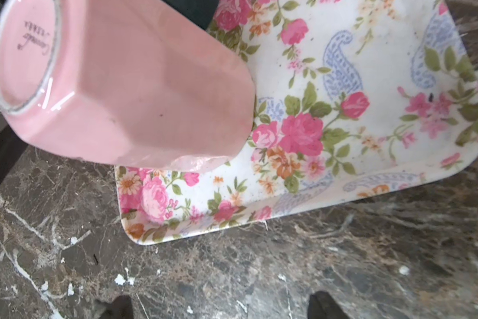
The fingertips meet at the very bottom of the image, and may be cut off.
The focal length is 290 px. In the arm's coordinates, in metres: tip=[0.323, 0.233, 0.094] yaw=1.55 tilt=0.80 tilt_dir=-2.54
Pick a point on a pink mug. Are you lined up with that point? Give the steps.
Pink mug: at (122, 74)
Spot straight below the gripper: (293, 258)
Offset right in the image ≈ -0.030 m
Offset up in the image ≈ 0.074 m
Image right, in the arm's axes = (cos(yaw), sin(yaw)) = (cos(1.55), sin(1.55)) = (0.021, 1.000)
Image up, in the arm's axes = (-sin(yaw), cos(yaw)) = (-1.000, 0.021)
Move = offset right * image right + offset up * image up = -0.030 * (0.021, 1.000) + 0.074 * (-1.000, 0.021) = (-0.075, -0.028) m
Target = tip + move = (0.323, 0.233) + (-0.075, -0.028) = (0.248, 0.205) m
Distance to move = sqrt((-0.075)^2 + (-0.028)^2) = 0.080 m
Lined up (within 0.02 m)? 0.080 >= 0.02, so no
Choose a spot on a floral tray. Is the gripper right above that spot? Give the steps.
Floral tray: at (370, 64)
Spot straight below the gripper: (293, 258)
Offset right in the image ≈ 0.046 m
Offset up in the image ≈ 0.095 m
Image right, in the arm's axes = (cos(yaw), sin(yaw)) = (cos(1.55), sin(1.55)) = (0.021, 1.000)
Image up, in the arm's axes = (-sin(yaw), cos(yaw)) = (-1.000, 0.021)
Move = offset right * image right + offset up * image up = 0.046 * (0.021, 1.000) + 0.095 * (-1.000, 0.021) = (-0.094, 0.048) m
Target = tip + move = (0.323, 0.233) + (-0.094, 0.048) = (0.229, 0.281) m
Distance to move = sqrt((-0.094)^2 + 0.048^2) = 0.106 m
Lined up (within 0.02 m)? 0.106 >= 0.02, so no
